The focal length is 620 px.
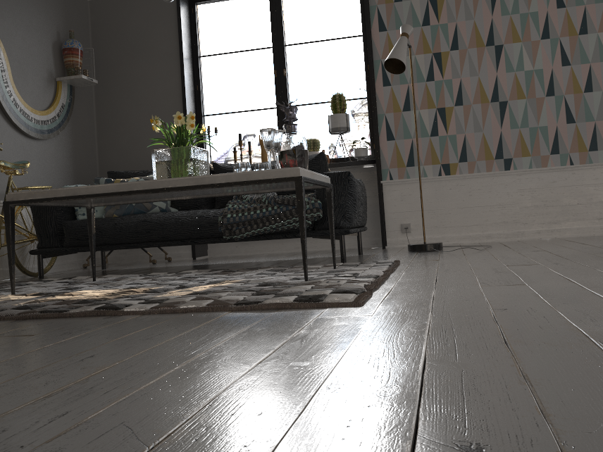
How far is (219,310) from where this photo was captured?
79.5 inches

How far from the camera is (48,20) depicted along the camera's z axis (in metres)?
5.49

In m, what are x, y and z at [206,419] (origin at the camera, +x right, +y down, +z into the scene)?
(-0.13, 0.27, 0.88)

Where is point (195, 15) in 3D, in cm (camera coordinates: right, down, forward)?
(-105, -208, 608)

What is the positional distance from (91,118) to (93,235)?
9.20 feet

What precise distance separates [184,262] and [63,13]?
259 centimetres

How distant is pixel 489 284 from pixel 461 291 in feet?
0.68

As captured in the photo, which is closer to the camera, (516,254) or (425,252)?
(516,254)

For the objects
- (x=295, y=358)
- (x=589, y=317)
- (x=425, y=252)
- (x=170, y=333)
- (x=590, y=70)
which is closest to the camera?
(x=295, y=358)

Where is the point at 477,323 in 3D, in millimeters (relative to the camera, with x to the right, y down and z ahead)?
(418, 231, 1482)

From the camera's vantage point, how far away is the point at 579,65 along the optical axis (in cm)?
512

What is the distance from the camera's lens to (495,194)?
5.29m

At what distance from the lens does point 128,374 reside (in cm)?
121

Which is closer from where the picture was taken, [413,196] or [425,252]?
[425,252]

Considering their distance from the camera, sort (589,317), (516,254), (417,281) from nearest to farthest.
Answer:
(589,317) → (417,281) → (516,254)

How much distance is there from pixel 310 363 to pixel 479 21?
15.8 ft

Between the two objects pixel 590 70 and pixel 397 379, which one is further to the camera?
pixel 590 70

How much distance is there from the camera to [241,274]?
11.0 feet

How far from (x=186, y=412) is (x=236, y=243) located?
17.1 feet

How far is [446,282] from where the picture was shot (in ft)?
7.90

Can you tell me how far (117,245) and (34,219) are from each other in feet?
2.28

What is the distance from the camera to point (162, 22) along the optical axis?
5954 millimetres

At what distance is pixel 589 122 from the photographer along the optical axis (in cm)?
511
